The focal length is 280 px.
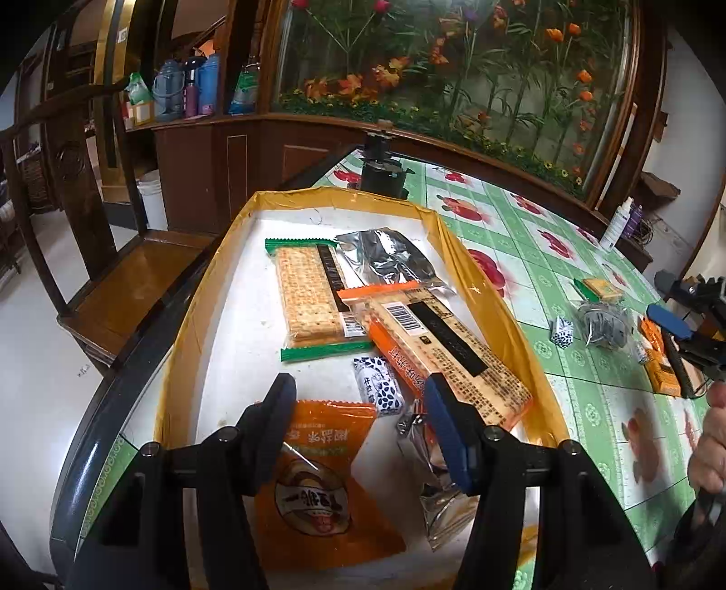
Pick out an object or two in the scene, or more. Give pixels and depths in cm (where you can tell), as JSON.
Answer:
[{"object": "orange bag", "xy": [318, 477], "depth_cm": 10.0}, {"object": "crumpled silver pouch", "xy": [440, 495], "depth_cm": 10.1}, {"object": "white bottle", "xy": [617, 227]}, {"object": "yellow-rimmed tray", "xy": [477, 272], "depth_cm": 20.6}, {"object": "orange-edged cracker pack", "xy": [449, 350], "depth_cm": 14.2}, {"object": "small blue-and-white candy", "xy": [379, 386], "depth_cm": 14.9}]

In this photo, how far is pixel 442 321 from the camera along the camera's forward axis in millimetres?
160

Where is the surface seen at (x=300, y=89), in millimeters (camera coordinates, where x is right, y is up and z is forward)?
(-288, 1036, 1018)

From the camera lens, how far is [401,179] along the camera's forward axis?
32.6 cm

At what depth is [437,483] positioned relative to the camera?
10.6 centimetres

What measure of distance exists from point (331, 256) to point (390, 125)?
1.535 ft

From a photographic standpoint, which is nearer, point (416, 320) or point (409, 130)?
point (416, 320)

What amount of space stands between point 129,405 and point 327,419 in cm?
12.1

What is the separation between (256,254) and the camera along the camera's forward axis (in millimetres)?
220

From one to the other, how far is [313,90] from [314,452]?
1.420 m

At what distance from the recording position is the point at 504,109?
0.958 meters

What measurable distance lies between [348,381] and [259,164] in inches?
56.07

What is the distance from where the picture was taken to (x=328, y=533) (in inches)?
3.39

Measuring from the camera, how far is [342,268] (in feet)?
0.705

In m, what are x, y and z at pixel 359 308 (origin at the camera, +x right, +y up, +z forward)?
(-0.001, -0.002, 0.166)

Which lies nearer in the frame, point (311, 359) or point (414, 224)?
point (311, 359)

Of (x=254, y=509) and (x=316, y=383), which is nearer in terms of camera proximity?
(x=254, y=509)

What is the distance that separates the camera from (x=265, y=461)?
0.235 feet
